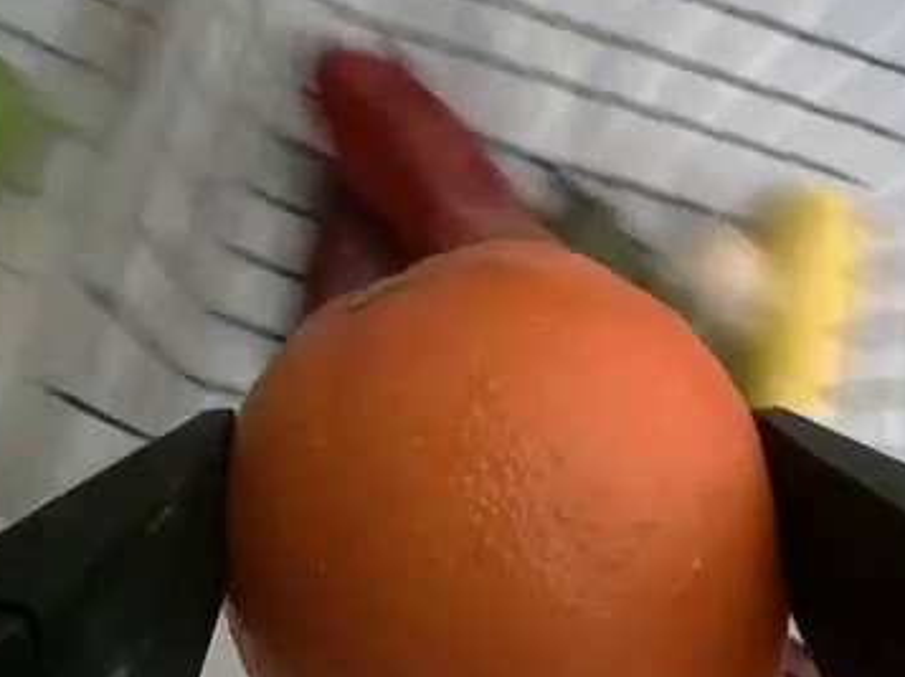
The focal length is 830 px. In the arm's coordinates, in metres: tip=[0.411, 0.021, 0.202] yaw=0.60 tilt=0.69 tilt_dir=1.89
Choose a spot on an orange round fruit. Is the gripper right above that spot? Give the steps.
Orange round fruit: pixel (505, 513)
Spot straight below the gripper: (497, 449)
Offset right in the image ≈ -0.010 m
Offset up in the image ≈ -0.010 m
Image right, in the arm's axes = (cos(yaw), sin(yaw)) = (cos(0.60), sin(0.60)) = (0.825, 0.565)
Image up, in the arm's axes = (-sin(yaw), cos(yaw)) = (-0.565, 0.825)
Move = offset right × image right + offset up × image up = -0.010 × (0.825, 0.565) + (-0.010) × (-0.565, 0.825) = (-0.003, -0.014) m
Target = tip + move = (0.411, 0.021) + (-0.003, -0.014) = (0.408, 0.007) m
Length of the move = √((-0.003)² + (-0.014)²) = 0.014 m
Lined up (within 0.02 m)? 0.014 < 0.02, so yes
